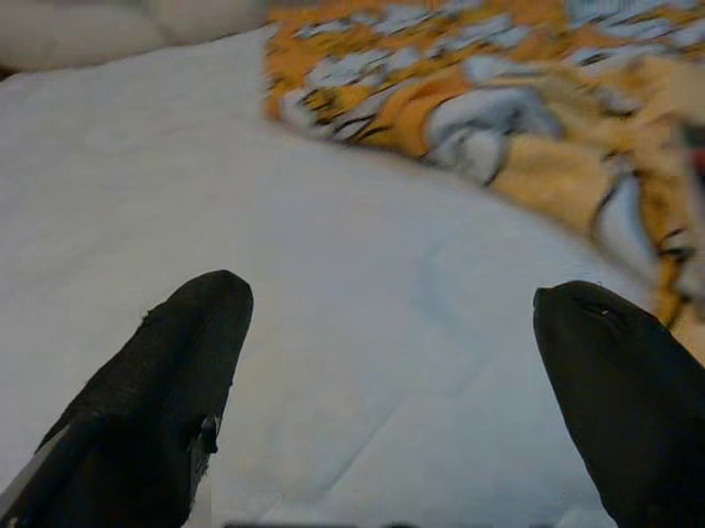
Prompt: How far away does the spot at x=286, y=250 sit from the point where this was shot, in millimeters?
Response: 440 mm.

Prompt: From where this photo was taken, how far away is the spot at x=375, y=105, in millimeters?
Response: 528 mm.

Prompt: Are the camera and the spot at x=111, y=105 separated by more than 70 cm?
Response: Yes.

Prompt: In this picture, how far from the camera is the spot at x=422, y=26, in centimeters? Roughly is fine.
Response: 88 cm.

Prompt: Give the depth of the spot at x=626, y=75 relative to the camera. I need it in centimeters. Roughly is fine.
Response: 48 cm.

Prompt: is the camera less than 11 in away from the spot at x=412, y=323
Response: No.

